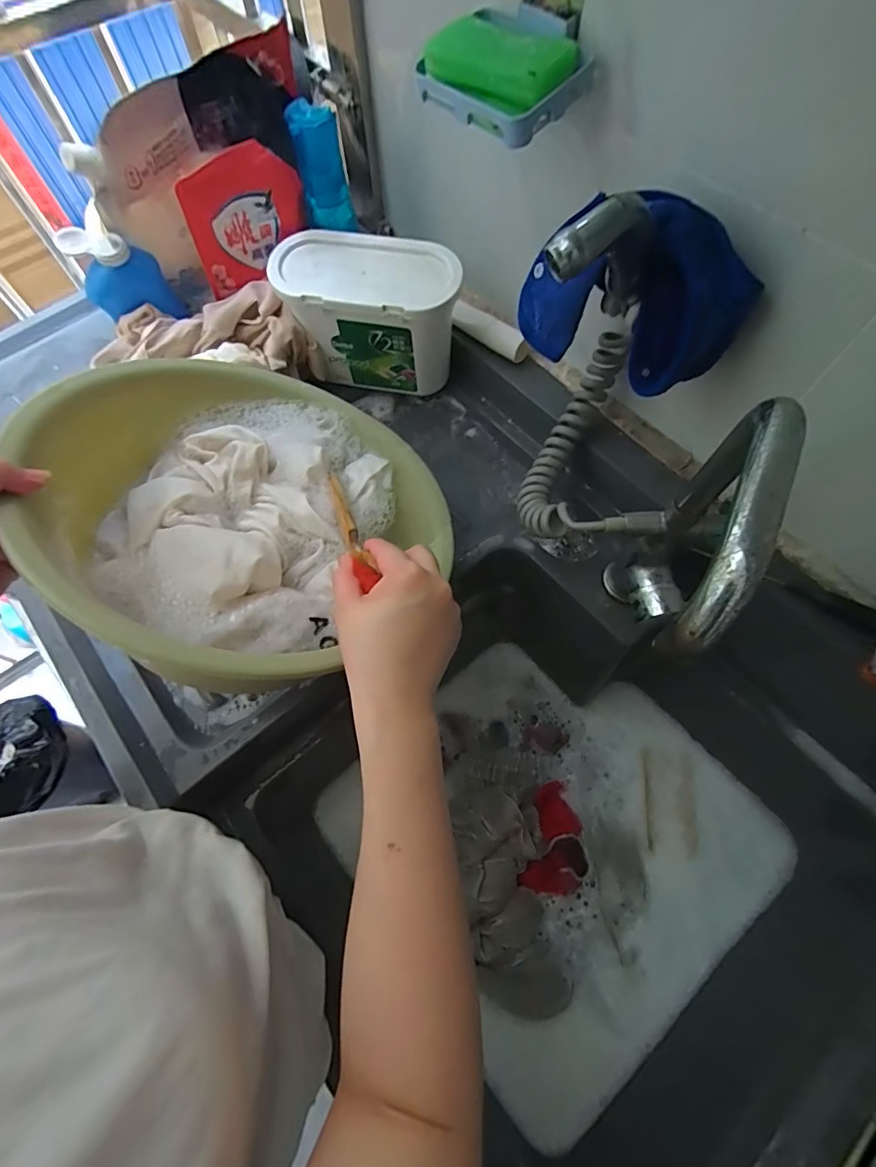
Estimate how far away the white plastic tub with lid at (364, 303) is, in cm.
59.5
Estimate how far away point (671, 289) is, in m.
0.361
